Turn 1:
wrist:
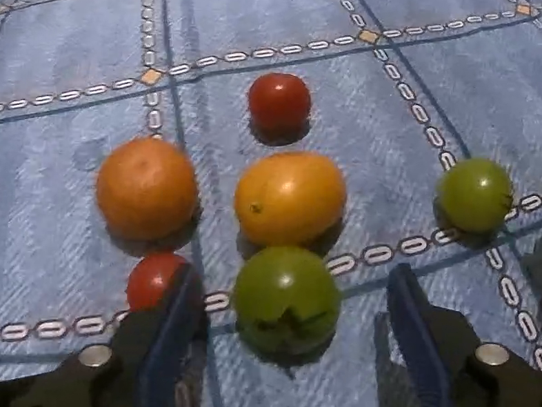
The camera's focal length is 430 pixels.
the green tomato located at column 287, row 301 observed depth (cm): 12
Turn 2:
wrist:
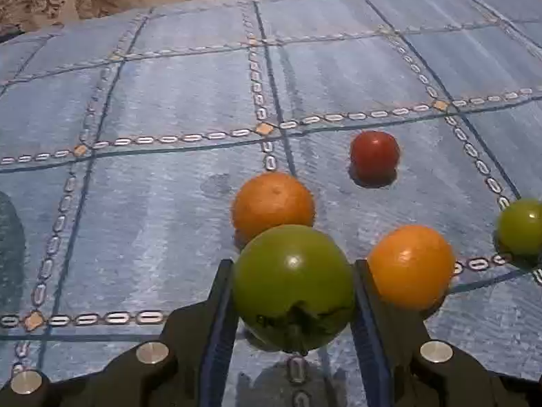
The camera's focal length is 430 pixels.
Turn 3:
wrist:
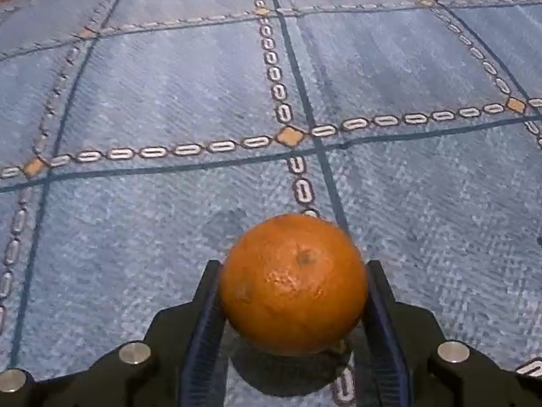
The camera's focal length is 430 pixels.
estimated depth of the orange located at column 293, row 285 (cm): 10
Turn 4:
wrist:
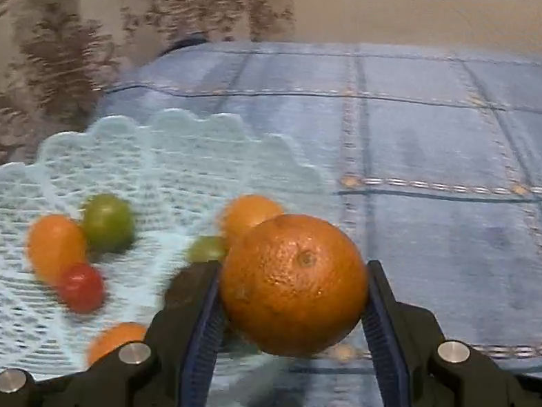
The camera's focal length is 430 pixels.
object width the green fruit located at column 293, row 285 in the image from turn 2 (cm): 3
